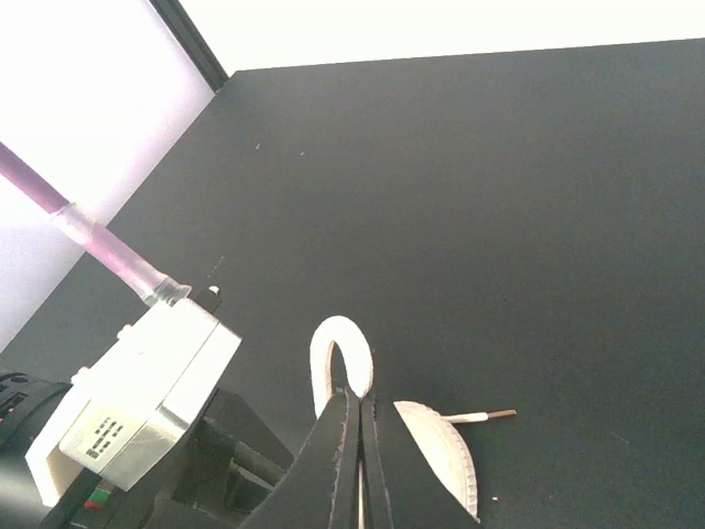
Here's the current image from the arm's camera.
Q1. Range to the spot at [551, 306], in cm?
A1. It's about 32.0 centimeters away.

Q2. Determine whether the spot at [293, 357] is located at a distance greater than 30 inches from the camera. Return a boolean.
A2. false

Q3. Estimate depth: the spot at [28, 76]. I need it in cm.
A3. Approximately 58.3 centimeters.

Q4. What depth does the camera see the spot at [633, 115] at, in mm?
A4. Maybe 388 millimeters.

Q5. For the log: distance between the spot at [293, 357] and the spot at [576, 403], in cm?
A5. I'd say 22.2 centimeters.

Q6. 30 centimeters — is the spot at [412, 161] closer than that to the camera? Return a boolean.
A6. false

